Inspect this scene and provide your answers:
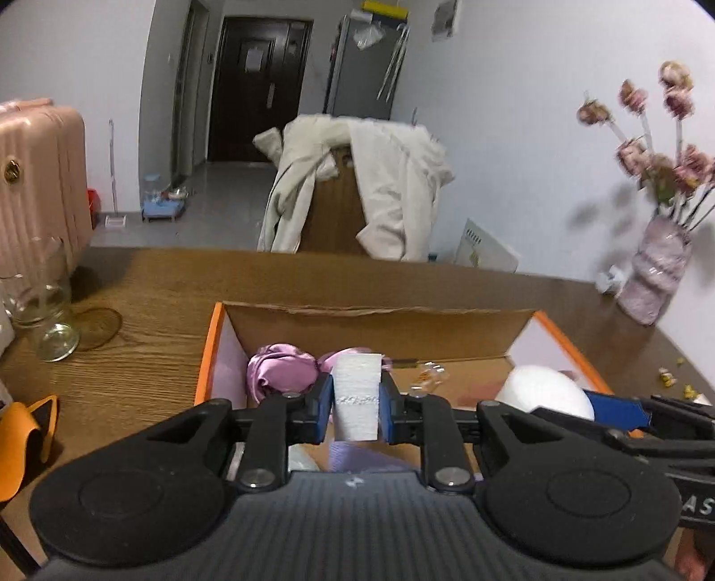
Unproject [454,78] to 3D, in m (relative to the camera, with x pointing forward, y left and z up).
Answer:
(1.501, -0.544, 1.219)

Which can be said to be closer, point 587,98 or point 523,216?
point 587,98

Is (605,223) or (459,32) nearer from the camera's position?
(605,223)

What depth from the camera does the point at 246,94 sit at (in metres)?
3.554

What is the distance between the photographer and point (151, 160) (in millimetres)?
2186

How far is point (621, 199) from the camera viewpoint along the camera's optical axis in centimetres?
65.8

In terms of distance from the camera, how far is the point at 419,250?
1011 millimetres

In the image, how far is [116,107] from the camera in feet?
5.386

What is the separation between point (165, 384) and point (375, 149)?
86.4 cm

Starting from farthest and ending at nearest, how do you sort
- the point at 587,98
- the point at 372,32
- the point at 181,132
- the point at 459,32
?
the point at 181,132, the point at 372,32, the point at 459,32, the point at 587,98

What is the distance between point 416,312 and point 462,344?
0.076 m

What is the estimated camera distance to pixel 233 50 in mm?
3156

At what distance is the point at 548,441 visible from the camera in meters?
0.073

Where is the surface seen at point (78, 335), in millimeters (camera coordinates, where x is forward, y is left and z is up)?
(263, 296, -39)

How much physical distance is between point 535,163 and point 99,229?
2.799 metres

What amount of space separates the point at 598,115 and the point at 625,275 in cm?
41.0

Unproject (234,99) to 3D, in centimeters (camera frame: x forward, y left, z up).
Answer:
(354.9, 157.3, 256.7)

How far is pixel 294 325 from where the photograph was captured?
10.94 inches

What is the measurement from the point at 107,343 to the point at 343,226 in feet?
2.632

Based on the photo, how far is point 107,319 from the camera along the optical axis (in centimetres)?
29.8

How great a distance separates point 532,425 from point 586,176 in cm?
102.6

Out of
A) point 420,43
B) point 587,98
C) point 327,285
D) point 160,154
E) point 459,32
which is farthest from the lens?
point 160,154
